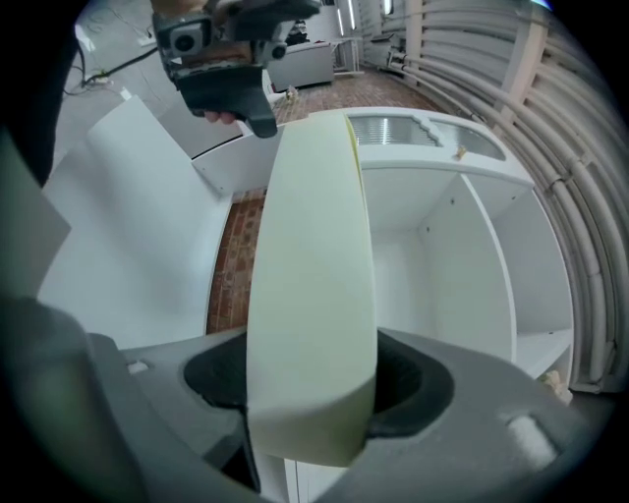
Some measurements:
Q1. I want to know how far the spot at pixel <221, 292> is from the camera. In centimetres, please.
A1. Roughly 54.5 centimetres from the viewpoint.

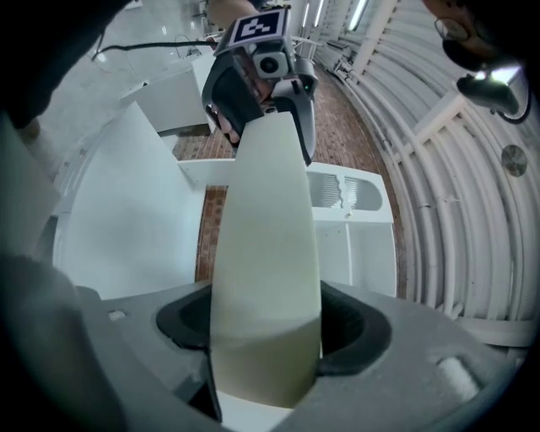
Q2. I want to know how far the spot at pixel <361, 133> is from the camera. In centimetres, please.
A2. Roughly 122.7 centimetres from the viewpoint.

